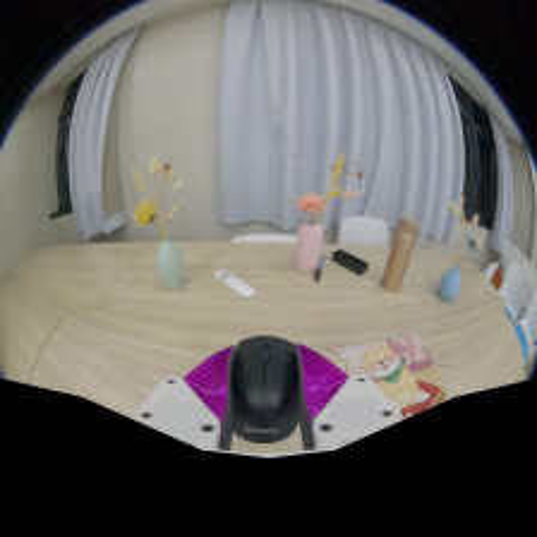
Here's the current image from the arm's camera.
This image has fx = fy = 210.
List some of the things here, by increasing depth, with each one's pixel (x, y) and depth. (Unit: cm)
- yellow flower: [145, 209]; 40.6 cm
- brown cylindrical bottle: [403, 243]; 45.6 cm
- blue vase: [169, 260]; 46.4 cm
- pink vase: [310, 240]; 55.5 cm
- white remote control: [226, 276]; 56.9 cm
- white chair: [367, 231]; 112.2 cm

